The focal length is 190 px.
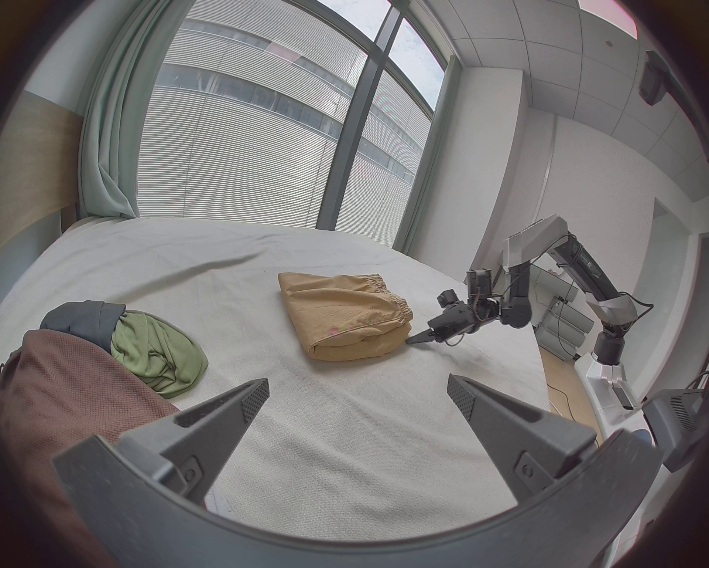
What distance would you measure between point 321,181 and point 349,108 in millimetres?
652

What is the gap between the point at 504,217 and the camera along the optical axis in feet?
6.531

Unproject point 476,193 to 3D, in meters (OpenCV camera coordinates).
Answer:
(1.273, -0.949, 1.660)

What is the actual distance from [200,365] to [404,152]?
2.178 metres

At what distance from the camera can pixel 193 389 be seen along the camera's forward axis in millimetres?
164

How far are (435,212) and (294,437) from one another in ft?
7.415

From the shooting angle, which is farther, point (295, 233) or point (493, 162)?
point (493, 162)

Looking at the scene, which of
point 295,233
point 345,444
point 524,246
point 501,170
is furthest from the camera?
point 501,170

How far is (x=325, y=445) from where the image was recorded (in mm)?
167

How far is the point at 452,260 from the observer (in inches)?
76.38

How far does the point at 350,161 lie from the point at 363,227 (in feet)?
2.068

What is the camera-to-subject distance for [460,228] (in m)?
1.831

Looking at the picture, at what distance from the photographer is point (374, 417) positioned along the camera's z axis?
0.703 feet

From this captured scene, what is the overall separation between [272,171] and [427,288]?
1.136 m

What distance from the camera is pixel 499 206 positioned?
172.2 centimetres

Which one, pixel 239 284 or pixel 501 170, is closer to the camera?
pixel 239 284

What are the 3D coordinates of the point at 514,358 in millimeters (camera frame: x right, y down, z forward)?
(456, 209, 424)

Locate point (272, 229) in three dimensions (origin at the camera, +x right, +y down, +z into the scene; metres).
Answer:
(-0.438, -0.294, 0.957)

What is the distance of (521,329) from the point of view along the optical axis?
654 mm

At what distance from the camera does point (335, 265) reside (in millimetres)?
691

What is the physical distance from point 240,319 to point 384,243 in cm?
192.5

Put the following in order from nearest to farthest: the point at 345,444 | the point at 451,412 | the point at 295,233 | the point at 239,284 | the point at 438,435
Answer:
1. the point at 345,444
2. the point at 438,435
3. the point at 451,412
4. the point at 239,284
5. the point at 295,233
